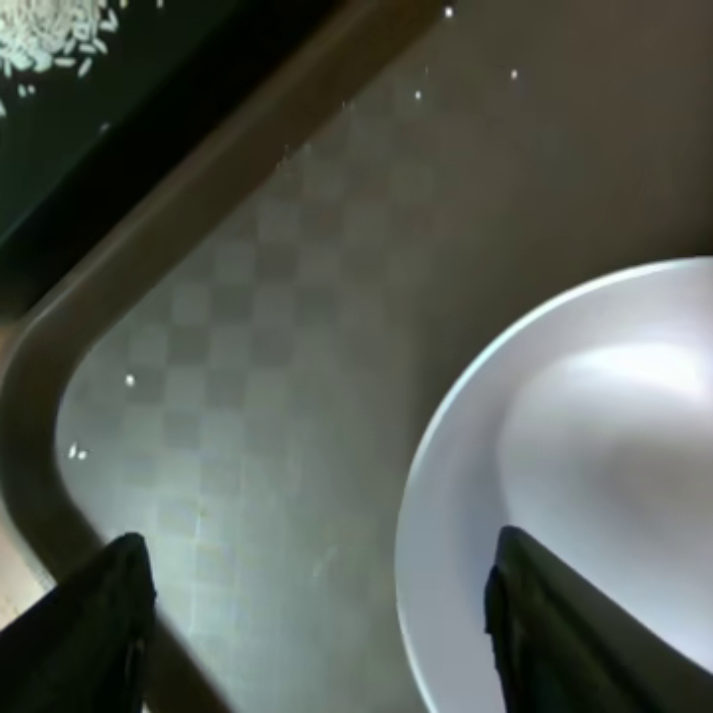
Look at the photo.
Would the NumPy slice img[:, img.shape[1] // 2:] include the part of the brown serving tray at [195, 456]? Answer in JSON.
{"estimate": "no"}
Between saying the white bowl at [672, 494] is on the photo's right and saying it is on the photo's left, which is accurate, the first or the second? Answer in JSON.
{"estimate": "the first"}
